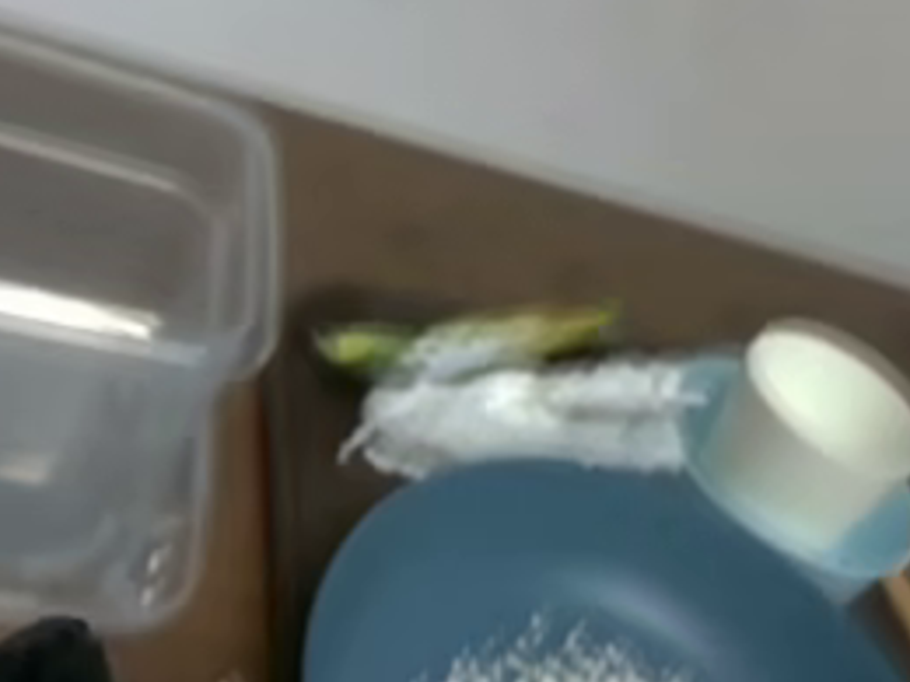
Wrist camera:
Jaw opening for the white cup? about 64 mm
From the camera, how far is the white cup? about 402 mm
